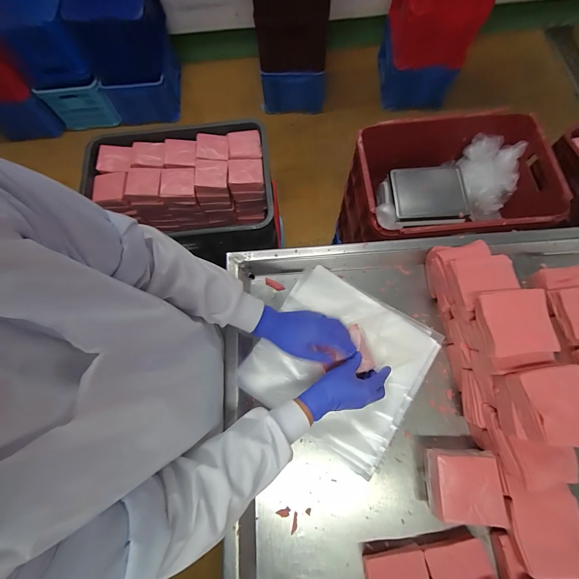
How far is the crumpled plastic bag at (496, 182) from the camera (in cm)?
89.3
